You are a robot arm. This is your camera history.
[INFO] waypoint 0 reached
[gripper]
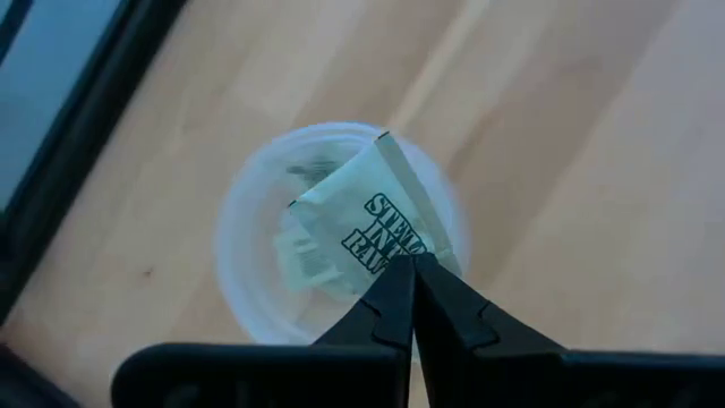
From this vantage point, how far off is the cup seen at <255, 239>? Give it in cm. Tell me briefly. 16.3 cm.
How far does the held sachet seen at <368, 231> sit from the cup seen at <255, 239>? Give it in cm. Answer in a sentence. That's roughly 7.3 cm.
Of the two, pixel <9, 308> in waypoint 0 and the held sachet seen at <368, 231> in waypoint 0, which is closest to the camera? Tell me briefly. Closer: the held sachet seen at <368, 231> in waypoint 0
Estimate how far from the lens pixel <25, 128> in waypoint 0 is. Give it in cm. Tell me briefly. Roughly 23.2 cm from the viewpoint.
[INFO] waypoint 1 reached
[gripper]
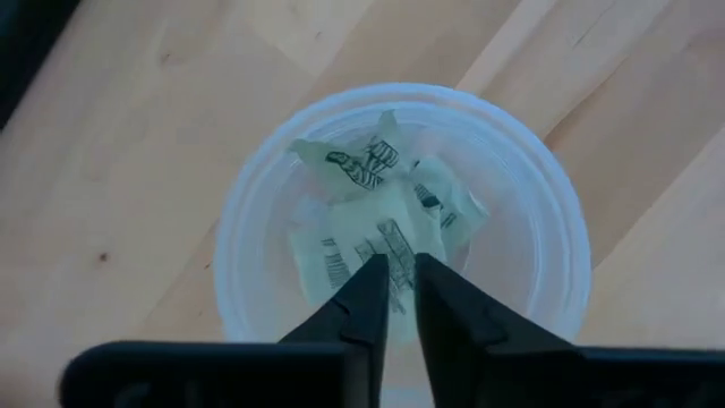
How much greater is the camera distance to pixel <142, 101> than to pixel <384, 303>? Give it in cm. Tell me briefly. Around 8.4 cm, I think.
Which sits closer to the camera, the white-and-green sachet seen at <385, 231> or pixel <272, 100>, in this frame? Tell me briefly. The white-and-green sachet seen at <385, 231>, I think.
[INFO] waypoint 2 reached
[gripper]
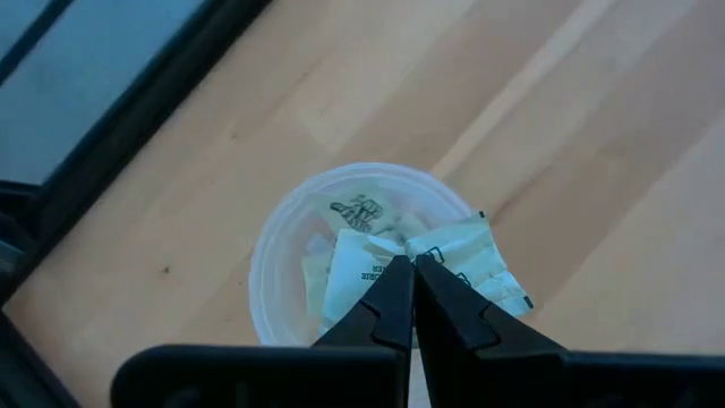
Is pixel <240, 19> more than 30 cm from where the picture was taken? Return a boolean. false
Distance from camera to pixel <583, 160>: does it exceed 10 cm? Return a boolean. true
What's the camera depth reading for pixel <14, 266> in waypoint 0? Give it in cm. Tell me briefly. Roughly 22.7 cm.
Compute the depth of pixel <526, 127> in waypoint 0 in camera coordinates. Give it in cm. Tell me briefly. 20.1 cm, roughly.
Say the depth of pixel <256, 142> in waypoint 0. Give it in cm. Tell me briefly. Maybe 21.9 cm.
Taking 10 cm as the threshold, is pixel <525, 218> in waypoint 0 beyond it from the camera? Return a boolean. true
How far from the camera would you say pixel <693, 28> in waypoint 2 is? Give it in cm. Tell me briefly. Approximately 21.1 cm.
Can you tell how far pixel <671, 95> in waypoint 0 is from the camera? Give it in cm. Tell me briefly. Maybe 19.3 cm.
